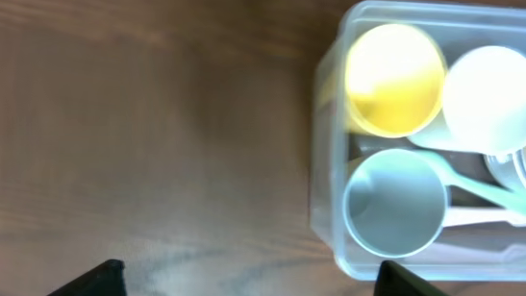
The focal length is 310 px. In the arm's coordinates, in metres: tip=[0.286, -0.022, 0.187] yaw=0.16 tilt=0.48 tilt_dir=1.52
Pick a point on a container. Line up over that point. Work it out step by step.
Container: pixel (325, 186)
Spot straight below the gripper: (221, 206)
Error right in the picture ≈ 0.072 m
Error up in the picture ≈ 0.022 m
Picture right, in the arm's axes = (cos(yaw), sin(yaw)) = (cos(0.16), sin(0.16)) = (0.987, 0.159)
Picture up, in the arm's axes = (-sin(yaw), cos(yaw)) = (-0.159, 0.987)
Move = error right × picture right + error up × picture up = 0.072 × (0.987, 0.159) + 0.022 × (-0.159, 0.987) = (0.068, 0.033) m
New position = tip + move = (0.286, -0.022) + (0.068, 0.033) = (0.354, 0.011) m
Distance to move = √(0.068² + 0.033²) = 0.076 m
Lined up before the move (within 0.02 m)? 0.076 ≥ 0.02, so no
